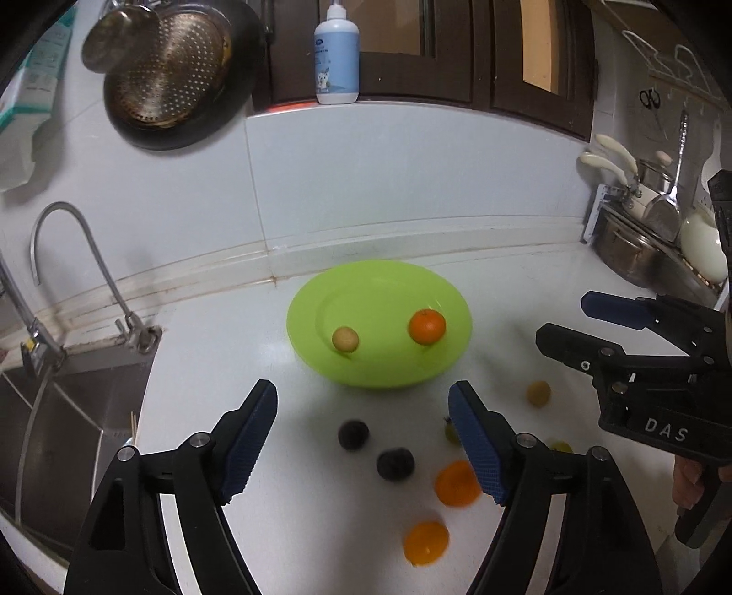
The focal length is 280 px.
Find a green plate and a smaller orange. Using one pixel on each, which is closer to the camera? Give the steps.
Green plate: pixel (374, 298), depth ≈ 36.9 cm
Smaller orange: pixel (428, 325), depth ≈ 28.9 cm
Compare the depths: 28.9 < 36.9
Answer: smaller orange
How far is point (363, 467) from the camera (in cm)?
21.1
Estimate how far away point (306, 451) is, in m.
0.222
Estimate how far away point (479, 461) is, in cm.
7.6
